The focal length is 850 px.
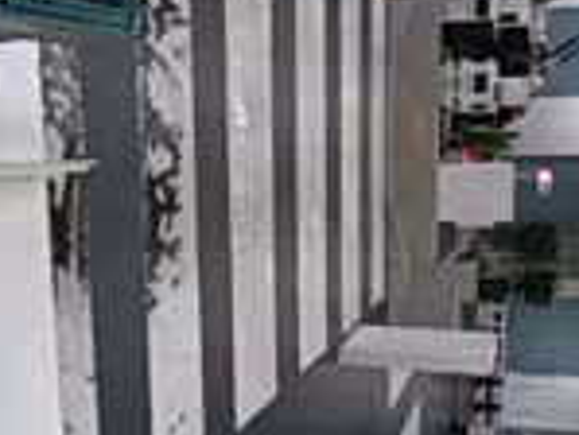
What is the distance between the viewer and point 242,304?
3333mm

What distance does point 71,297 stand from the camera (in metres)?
2.093

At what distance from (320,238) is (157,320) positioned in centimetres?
204.3

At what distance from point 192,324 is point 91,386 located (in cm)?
68.9

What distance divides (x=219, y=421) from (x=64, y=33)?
9.171 feet

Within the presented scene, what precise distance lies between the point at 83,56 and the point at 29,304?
166.0 cm

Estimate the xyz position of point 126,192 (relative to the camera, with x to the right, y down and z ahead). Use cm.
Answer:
(-45.9, -6.6, 239.4)

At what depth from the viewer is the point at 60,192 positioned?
2.050 meters

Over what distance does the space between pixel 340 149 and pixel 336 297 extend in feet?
2.819

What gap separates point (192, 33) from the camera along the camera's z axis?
2858 mm

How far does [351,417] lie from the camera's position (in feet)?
17.738

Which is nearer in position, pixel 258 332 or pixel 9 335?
pixel 9 335

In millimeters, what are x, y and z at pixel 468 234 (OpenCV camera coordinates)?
(2124, 227, 10086)

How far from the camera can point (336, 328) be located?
487.9cm

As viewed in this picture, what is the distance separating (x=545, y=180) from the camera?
13.082 meters

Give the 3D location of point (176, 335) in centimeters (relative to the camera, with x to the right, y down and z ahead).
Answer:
(-36.7, 38.9, 271.8)

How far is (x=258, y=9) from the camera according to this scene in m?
3.509

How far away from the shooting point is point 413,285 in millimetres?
7310

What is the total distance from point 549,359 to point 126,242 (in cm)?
1189.1
